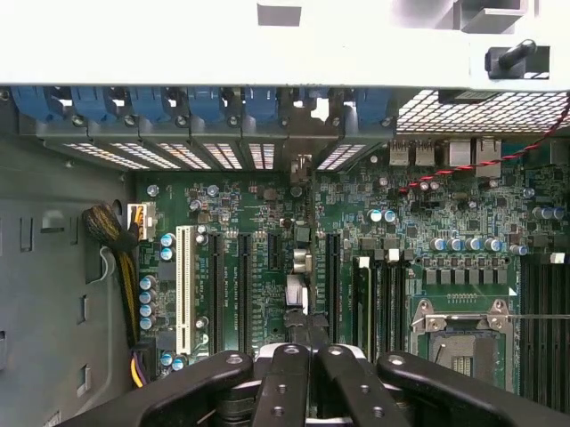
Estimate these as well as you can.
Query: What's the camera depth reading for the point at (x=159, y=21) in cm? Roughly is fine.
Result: 10
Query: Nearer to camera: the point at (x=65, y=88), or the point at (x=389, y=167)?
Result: point at (x=65, y=88)
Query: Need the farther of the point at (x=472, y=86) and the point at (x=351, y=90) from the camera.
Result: point at (x=351, y=90)
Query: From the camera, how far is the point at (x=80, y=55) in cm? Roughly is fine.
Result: 10
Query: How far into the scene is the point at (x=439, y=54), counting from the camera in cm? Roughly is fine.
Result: 10
